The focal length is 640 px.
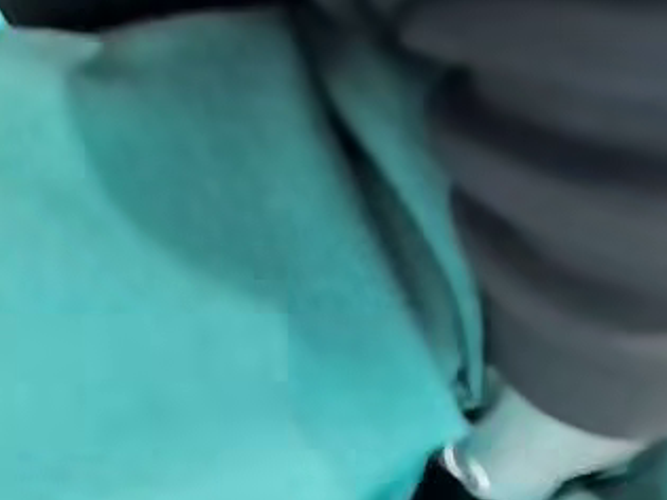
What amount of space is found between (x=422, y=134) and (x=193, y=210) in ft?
0.114

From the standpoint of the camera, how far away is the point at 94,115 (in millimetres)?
85

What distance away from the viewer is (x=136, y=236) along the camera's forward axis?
8.6 cm

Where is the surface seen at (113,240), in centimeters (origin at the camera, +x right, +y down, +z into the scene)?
(-3.1, -0.1, 8.8)

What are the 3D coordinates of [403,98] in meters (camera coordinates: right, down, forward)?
(0.010, -0.022, 0.095)

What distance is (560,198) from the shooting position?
0.079m

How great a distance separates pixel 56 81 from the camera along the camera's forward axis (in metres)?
0.086

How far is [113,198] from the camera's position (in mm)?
85

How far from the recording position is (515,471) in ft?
0.327

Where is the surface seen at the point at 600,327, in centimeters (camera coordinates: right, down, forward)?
(3.6, 1.1, 8.8)

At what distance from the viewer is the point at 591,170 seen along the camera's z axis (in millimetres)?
77

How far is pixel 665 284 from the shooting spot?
83 mm

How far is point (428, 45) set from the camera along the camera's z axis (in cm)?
8.1
